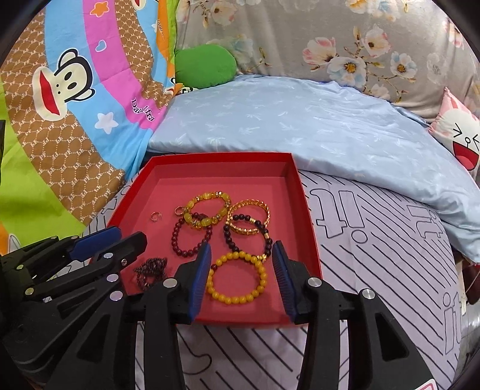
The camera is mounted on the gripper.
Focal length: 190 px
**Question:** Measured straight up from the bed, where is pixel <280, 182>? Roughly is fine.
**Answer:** 0 cm

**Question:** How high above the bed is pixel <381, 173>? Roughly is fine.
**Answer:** 3 cm

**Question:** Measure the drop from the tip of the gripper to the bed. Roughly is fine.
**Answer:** 8 cm

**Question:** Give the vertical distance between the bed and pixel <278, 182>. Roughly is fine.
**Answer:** 0 cm

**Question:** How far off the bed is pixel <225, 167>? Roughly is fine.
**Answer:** 2 cm

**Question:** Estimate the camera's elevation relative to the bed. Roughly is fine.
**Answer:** 20 cm

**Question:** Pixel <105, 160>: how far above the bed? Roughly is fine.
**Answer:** 4 cm

